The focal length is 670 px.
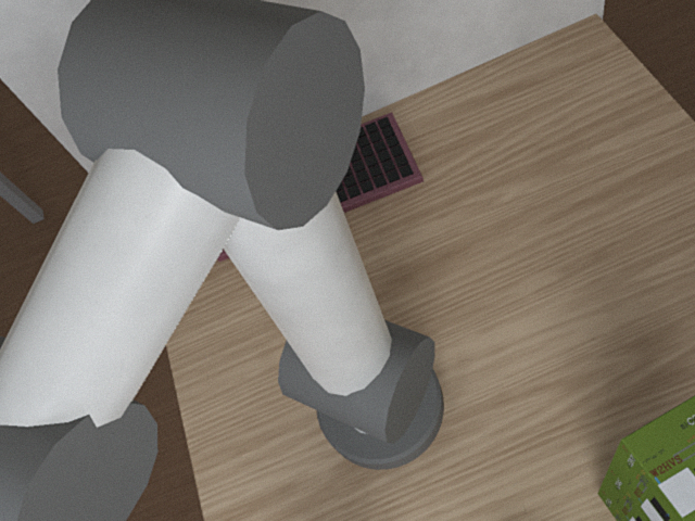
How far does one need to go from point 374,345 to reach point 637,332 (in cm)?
35.2

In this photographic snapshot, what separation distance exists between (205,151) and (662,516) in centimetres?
43.4

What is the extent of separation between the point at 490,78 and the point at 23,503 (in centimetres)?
82.4

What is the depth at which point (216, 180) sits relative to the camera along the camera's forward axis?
0.311 meters

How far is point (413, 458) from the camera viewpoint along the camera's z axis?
0.726 metres

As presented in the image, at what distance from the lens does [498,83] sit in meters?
0.968

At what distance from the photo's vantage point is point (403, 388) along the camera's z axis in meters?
0.613

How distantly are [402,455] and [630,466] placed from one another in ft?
0.838

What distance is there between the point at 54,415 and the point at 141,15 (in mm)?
222

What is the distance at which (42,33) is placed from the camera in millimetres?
732

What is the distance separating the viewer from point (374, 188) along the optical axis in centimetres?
91.1

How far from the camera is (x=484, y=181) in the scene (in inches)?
35.07

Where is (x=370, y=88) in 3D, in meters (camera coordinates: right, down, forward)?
(0.033, -0.246, 0.958)

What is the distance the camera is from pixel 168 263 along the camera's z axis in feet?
1.150

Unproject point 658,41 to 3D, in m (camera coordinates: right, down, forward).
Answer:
(0.791, -0.556, 1.704)

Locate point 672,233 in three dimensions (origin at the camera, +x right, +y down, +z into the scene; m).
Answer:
(0.385, -0.032, 0.794)

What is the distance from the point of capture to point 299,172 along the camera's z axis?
0.336 m

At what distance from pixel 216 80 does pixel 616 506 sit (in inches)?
21.67
